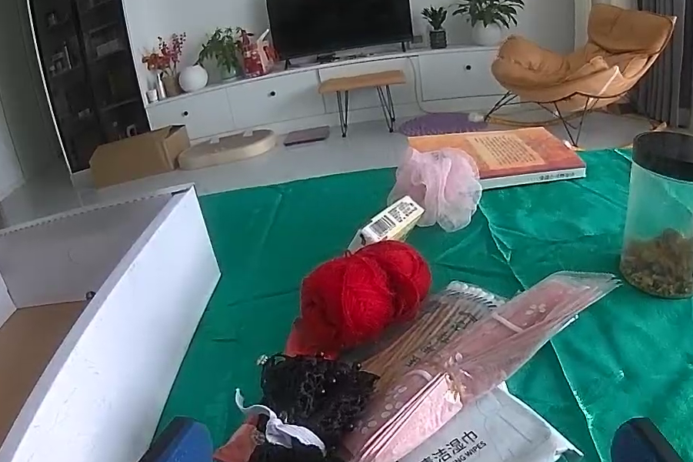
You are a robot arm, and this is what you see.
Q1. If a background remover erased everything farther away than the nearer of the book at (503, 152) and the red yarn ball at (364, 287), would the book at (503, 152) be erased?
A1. yes

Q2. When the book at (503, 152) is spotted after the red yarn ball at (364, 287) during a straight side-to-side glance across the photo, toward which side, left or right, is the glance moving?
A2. right

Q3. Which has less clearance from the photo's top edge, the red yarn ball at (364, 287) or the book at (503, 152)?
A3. the book

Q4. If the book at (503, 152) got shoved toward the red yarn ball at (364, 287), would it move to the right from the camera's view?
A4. no

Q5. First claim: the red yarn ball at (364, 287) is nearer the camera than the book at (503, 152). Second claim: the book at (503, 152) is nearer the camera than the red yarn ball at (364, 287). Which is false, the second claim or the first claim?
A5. the second claim

